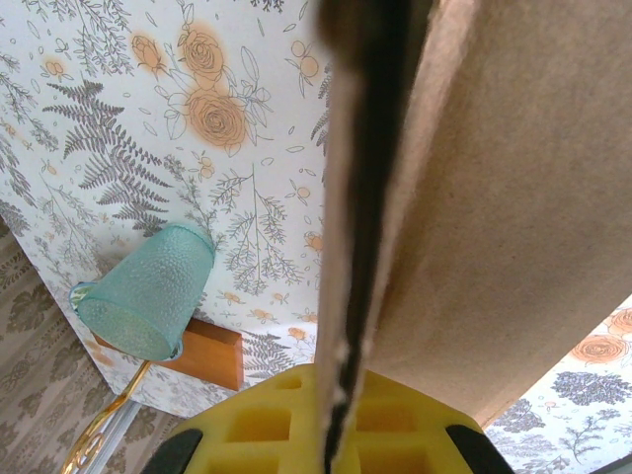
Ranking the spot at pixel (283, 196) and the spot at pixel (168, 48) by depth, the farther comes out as the spot at pixel (283, 196).
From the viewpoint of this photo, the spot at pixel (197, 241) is 33.5 centimetres away.
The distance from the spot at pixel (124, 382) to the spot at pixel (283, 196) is 56.8 centimetres.
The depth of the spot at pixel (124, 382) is 66.7 centimetres.
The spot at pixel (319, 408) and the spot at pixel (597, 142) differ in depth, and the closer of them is the spot at pixel (319, 408).
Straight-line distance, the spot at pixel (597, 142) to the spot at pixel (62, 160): 37.5 centimetres.
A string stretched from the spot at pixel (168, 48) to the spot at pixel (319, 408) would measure 24.0 centimetres.
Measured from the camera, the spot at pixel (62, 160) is 32.9 centimetres away.
